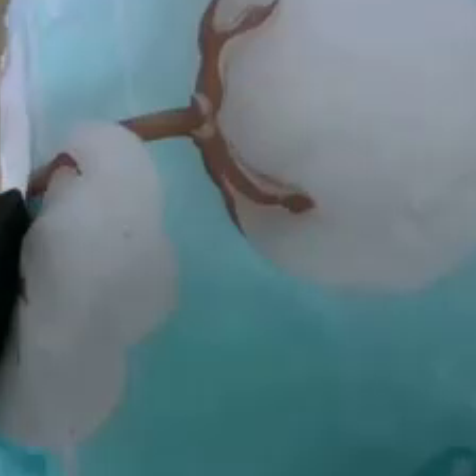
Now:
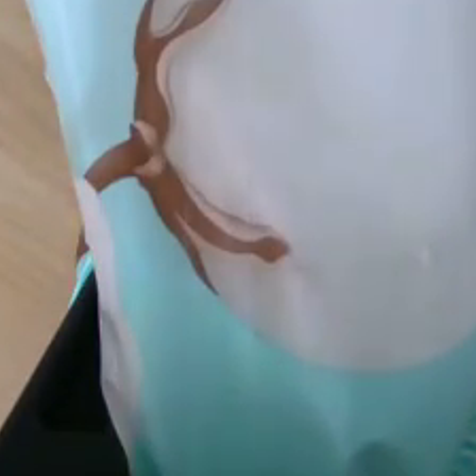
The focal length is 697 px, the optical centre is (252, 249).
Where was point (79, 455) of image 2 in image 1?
on the gripper
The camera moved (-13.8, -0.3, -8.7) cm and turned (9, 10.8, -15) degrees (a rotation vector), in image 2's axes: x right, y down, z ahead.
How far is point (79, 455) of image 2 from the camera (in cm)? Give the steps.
In image 1: it moves with the camera, so can't triangulate
Depth: about 7.7 cm
